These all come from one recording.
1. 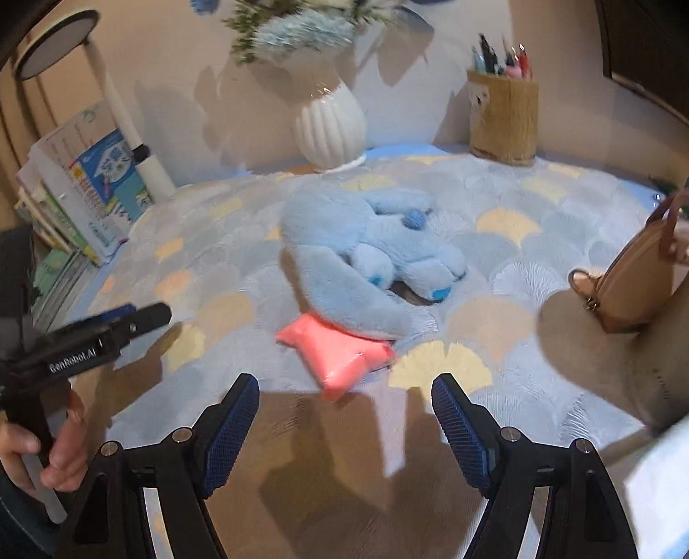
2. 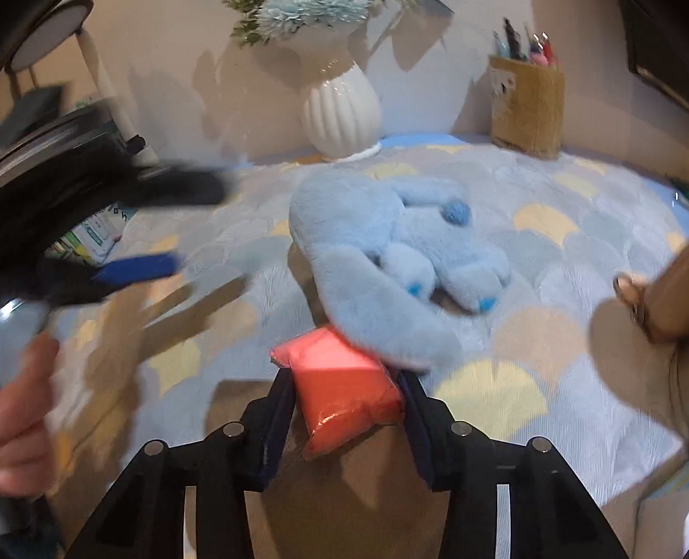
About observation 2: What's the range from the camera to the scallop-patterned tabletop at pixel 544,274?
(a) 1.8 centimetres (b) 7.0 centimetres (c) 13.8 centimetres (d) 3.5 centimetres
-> c
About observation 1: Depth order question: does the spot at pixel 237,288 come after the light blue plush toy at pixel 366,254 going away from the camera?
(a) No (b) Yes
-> b
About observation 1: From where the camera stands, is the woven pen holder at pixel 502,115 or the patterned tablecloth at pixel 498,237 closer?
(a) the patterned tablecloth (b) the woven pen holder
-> a
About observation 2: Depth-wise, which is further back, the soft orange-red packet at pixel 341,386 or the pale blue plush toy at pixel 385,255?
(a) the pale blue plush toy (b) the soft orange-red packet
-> a
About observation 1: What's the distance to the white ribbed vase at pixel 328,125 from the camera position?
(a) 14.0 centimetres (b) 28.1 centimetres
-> b
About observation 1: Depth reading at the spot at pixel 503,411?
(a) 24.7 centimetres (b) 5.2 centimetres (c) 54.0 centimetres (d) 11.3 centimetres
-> d
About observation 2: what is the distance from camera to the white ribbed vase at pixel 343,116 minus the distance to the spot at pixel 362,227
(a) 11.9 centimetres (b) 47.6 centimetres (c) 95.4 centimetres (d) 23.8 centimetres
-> a
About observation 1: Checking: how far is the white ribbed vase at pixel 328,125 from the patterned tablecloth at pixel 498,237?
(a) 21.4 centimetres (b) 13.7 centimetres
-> a
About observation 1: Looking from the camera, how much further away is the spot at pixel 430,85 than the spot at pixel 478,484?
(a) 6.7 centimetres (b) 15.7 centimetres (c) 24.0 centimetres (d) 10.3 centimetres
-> c
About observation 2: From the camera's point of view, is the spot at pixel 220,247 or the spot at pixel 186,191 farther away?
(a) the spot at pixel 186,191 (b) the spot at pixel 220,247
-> b
